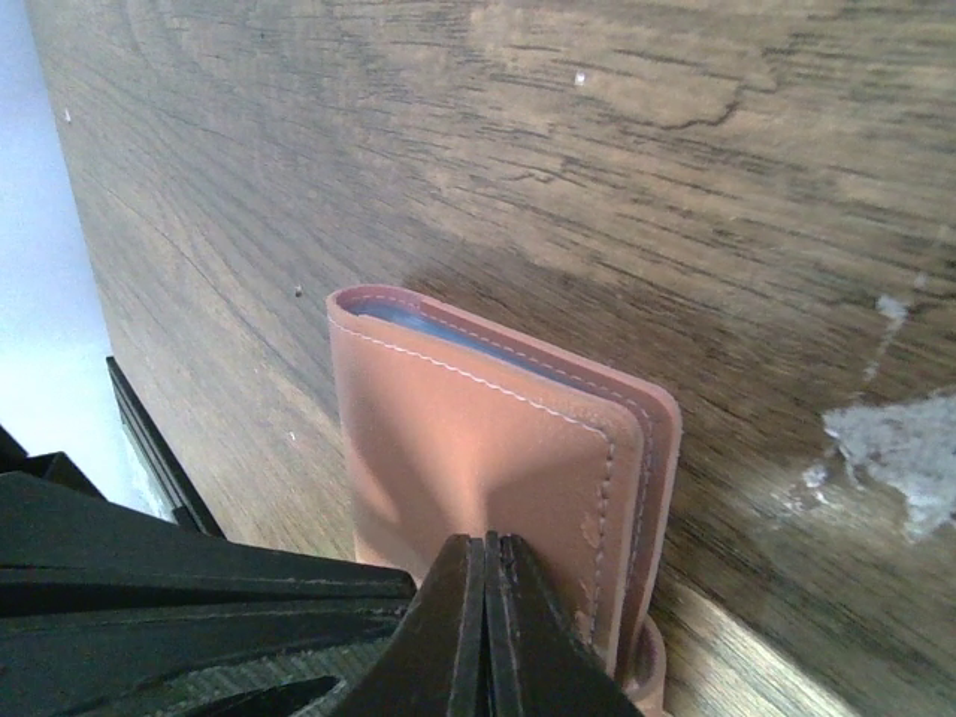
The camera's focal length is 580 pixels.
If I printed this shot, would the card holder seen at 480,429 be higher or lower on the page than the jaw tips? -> The card holder seen at 480,429 is higher in the shot.
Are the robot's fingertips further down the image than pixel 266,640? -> No.
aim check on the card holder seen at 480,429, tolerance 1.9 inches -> Yes
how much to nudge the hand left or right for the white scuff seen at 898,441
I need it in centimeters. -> It comes to 4.4 centimeters to the right.
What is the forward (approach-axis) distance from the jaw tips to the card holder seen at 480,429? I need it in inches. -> About 0.2 inches, forward only.
